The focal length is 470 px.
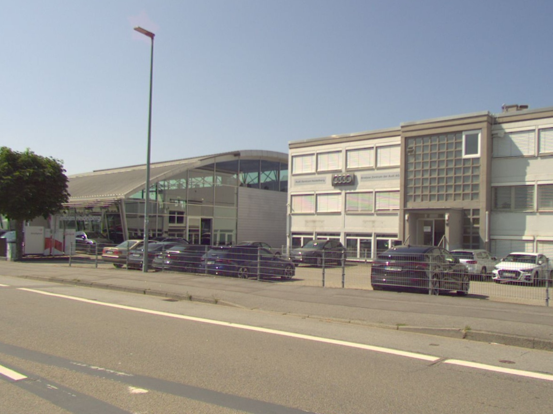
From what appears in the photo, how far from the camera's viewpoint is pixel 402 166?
30019 mm

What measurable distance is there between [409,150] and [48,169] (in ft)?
73.5

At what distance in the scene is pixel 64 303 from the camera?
37.2 ft

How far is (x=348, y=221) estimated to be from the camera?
33485 mm

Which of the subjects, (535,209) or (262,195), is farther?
(262,195)

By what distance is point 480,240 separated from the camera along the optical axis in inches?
1282

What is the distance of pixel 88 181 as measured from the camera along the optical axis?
157ft

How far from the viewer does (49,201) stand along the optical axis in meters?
28.4

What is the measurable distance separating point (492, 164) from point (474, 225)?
3.66 meters

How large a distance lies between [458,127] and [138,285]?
69.7 ft

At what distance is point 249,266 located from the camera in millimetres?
15118

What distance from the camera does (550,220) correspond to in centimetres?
2535

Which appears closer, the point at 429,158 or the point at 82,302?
the point at 82,302

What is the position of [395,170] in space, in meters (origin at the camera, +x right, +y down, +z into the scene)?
(7.96, -2.36, 31.39)

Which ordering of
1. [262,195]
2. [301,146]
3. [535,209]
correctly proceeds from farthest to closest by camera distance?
[262,195]
[301,146]
[535,209]

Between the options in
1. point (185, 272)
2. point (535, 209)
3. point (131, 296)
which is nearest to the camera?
point (131, 296)

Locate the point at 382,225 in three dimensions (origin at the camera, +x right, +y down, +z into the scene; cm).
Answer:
(723, 125, 3176)

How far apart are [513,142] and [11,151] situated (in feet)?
98.7

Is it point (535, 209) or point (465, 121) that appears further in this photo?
point (465, 121)

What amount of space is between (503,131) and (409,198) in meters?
6.64

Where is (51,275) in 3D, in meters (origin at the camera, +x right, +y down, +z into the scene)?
(-9.29, 2.76, 19.36)

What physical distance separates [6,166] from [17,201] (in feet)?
6.84

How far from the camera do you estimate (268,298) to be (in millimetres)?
12026
